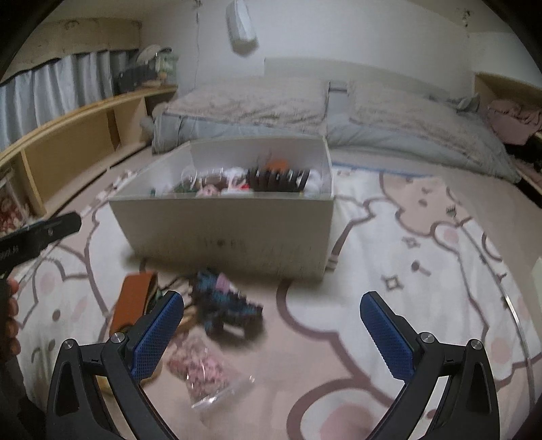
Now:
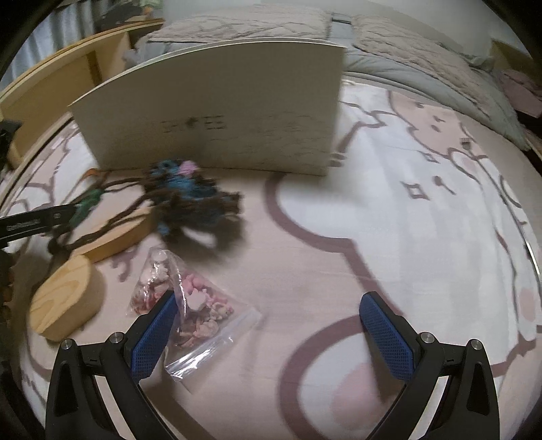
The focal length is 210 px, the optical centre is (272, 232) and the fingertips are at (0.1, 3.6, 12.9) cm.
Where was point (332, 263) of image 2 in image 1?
[322, 348]
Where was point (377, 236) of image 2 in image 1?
[356, 327]
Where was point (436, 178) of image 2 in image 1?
[414, 263]
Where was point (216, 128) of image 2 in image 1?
[240, 249]
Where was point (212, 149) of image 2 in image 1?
[237, 260]
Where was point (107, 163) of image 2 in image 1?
[142, 254]
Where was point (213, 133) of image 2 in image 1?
[237, 252]
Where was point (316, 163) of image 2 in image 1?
[315, 271]
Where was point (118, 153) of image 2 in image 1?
[155, 249]
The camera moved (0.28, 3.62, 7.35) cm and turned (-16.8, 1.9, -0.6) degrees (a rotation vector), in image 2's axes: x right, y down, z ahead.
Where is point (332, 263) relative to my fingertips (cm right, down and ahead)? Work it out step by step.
Match in image 1: (322, 348)
Lens distortion: too large to triangulate
Estimated depth ≈ 12.5 cm
Right of the camera = (x - centre x) * depth / focal length = (332 - 272) * 12.5 / 210 = 3.6 cm
Down from the camera = (y - centre y) * depth / focal length = (263 - 232) * 12.5 / 210 = 1.8 cm
Offset = (right, down, depth) - fingertips = (3.6, 1.8, 12.5) - (0.1, 3.6, 12.9) = (3.5, -1.8, -0.4) cm
Between the fingers? maybe
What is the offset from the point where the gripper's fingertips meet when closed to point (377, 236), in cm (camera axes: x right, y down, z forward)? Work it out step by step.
Match in image 1: (356, 327)
Lens distortion: too large to triangulate
Estimated depth ≈ 13.6 cm
Right of the camera ≈ 7.4 cm
Down from the camera ≈ 0.3 cm
Offset = (right, down, depth) - fingertips = (7.4, 0.3, 13.6) - (0.1, 3.6, 12.9) = (7.3, -3.3, 0.7) cm
Between the fingers? no
